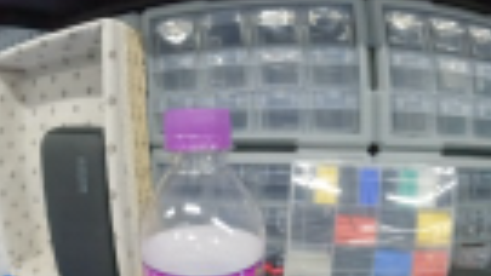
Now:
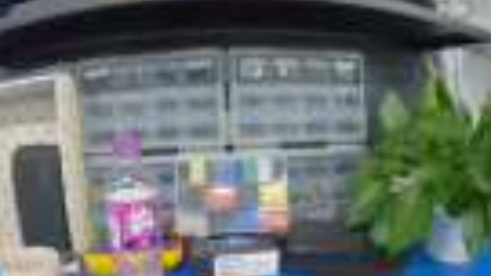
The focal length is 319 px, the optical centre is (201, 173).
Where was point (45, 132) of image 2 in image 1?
[96, 110]
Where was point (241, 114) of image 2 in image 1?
[394, 96]
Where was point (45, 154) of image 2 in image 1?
[84, 140]
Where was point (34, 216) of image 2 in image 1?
[68, 229]
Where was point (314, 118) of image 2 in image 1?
[484, 112]
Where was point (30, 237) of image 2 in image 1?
[63, 258]
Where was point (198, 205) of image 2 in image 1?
[322, 237]
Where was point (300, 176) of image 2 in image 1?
[463, 198]
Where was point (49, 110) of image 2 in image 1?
[102, 78]
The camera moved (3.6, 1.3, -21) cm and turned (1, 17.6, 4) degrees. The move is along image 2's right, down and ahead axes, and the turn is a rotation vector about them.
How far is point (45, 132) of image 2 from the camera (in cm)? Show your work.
In image 1: (96, 110)
Lens distortion: too large to triangulate
Estimated depth: about 55.6 cm
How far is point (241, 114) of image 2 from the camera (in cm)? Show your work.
In image 1: (394, 96)
Lens distortion: too large to triangulate
Estimated depth: about 56.4 cm
